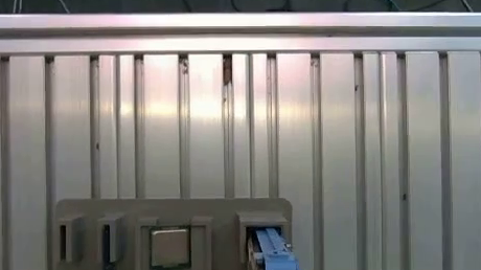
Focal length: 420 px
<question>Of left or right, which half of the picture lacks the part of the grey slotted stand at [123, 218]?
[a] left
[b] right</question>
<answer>[b]</answer>
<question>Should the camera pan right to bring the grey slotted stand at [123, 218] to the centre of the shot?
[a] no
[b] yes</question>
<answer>[a]</answer>
